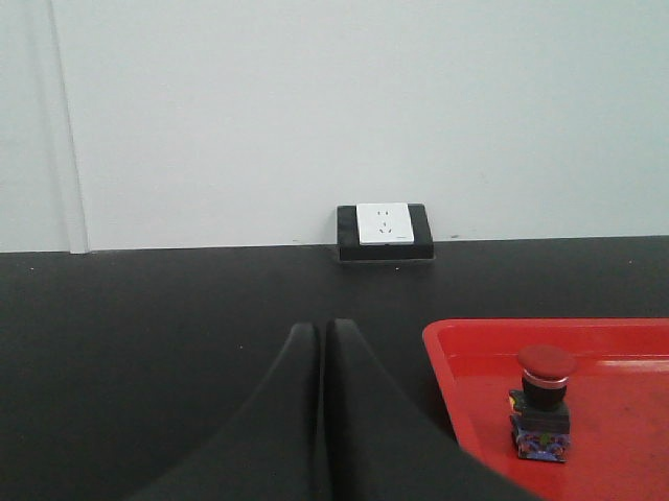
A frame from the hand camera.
Input: Of the spot at pixel <112, 281> and the spot at pixel <251, 430>, which is a longer way from the camera?
Output: spot at pixel <112, 281>
Input: What is the distance between the camera and the spot at pixel <537, 430> (inches)? Just the number.
Output: 14.6
Input: Please tell me the depth of the spot at pixel <78, 415> as seen from the camera. Give it in inches. Just the number.
Output: 17.4
Input: distance camera the spot at pixel <123, 22>
Give it in inches. Just the number.
Output: 30.9
Input: What's the straight distance from the spot at pixel <56, 217> over to the spot at pixel <476, 57> (inches)? Just the number.
Output: 28.7
